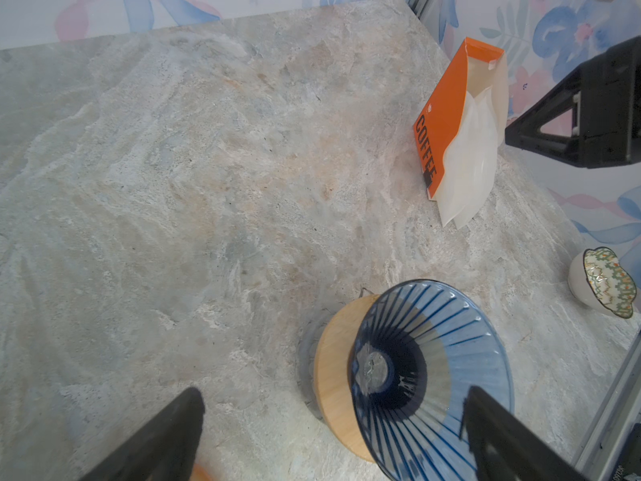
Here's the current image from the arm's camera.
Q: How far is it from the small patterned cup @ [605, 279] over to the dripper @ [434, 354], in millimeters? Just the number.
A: 432
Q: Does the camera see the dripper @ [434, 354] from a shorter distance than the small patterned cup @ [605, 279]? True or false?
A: true
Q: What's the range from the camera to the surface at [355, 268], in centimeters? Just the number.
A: 32.2
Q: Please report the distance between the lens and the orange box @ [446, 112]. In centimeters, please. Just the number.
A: 34.1
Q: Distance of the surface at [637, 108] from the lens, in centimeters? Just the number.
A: 15.2
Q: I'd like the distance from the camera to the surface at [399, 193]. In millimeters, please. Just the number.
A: 376
